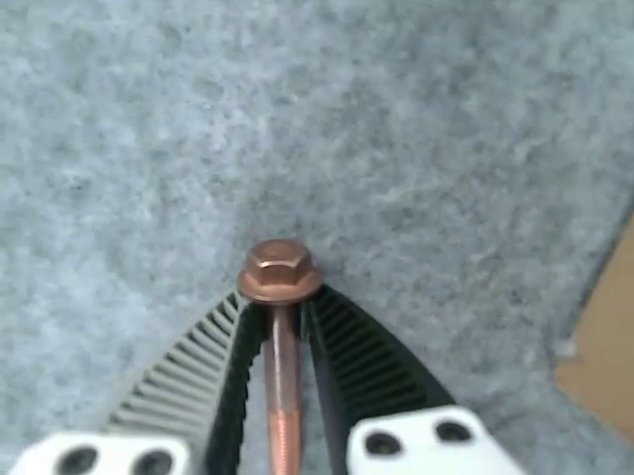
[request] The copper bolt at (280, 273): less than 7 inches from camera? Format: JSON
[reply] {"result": true}
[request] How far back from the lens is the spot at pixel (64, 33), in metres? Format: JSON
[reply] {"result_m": 0.102}
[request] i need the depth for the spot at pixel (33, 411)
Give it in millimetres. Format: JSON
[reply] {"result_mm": 127}
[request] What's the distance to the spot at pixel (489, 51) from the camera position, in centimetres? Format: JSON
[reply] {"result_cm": 10.5}
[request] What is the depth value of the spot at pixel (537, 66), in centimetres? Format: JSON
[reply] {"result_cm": 10.6}
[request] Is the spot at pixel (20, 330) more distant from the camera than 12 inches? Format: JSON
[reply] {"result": false}
